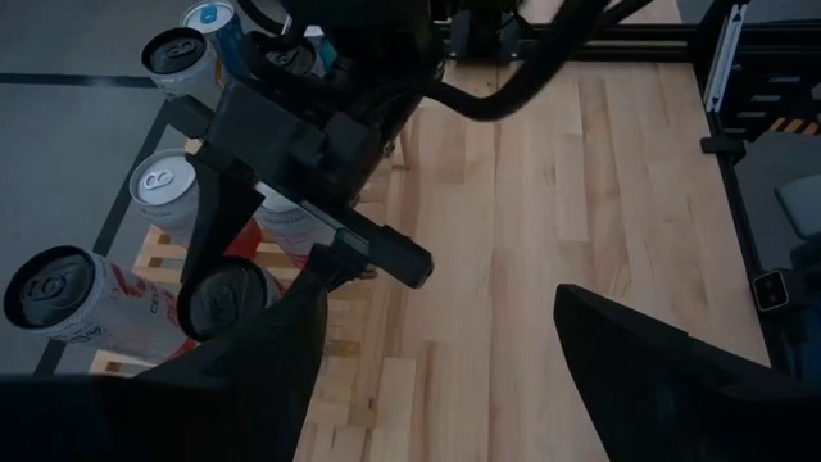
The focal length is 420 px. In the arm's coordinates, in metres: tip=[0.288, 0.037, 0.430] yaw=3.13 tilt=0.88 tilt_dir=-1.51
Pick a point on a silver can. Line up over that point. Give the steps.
Silver can: pixel (163, 188)
Where the gripper would land: (457, 438)
Offset right in the picture ≈ -0.222 m
Offset up in the picture ≈ 0.157 m
Picture right, in the arm's axes = (cos(yaw), sin(yaw)) = (cos(3.13), sin(3.13)) = (-1.000, 0.012)
Picture up, in the arm's axes = (-sin(yaw), cos(yaw)) = (-0.012, -1.000)
Move = offset right × picture right + offset up × picture up = -0.222 × (-1.000, 0.012) + 0.157 × (-0.012, -1.000) = (0.220, -0.160) m
Goal = tip + move = (0.288, 0.037) + (0.220, -0.160) = (0.508, -0.123) m
Distance to move = √(0.220² + (-0.160)²) = 0.272 m
Already lined up (within 0.02 m)? 0.272 ≥ 0.02, so no
